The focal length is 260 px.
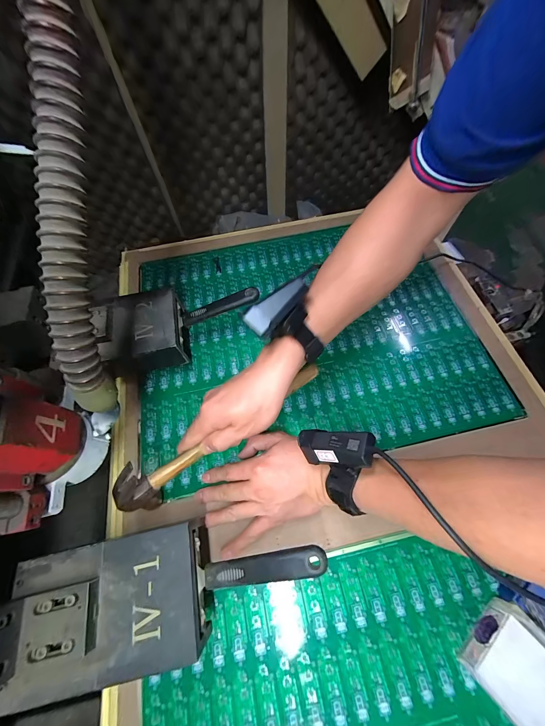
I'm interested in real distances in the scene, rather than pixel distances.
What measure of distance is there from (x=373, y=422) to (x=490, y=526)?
0.682 feet

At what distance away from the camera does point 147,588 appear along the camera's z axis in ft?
0.796

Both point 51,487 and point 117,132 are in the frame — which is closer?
point 51,487

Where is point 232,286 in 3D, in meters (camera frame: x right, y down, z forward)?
(-0.075, -0.144, 0.494)

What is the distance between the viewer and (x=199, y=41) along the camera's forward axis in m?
0.477

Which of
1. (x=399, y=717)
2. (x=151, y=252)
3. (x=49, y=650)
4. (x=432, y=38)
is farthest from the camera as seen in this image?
(x=151, y=252)

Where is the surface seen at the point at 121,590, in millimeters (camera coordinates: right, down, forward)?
(-139, 209, 242)

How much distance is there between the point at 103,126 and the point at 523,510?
858 millimetres

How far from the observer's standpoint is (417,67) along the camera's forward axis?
396 millimetres

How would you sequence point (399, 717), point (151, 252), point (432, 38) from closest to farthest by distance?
point (399, 717) < point (432, 38) < point (151, 252)

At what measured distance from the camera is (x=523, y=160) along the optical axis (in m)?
0.220

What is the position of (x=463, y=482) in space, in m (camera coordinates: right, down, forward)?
(0.145, 0.091, 0.199)

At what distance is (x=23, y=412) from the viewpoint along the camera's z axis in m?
0.217

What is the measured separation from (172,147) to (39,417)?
0.662 metres

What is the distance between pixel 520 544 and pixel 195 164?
2.785ft

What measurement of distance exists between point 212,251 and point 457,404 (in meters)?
0.511

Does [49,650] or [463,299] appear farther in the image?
[463,299]

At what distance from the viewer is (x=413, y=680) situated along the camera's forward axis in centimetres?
26.9

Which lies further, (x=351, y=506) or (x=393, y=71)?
(x=393, y=71)

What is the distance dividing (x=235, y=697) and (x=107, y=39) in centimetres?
92.3

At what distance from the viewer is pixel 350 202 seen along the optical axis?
2.661ft

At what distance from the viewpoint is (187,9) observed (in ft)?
1.431

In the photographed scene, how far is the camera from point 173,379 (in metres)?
0.417
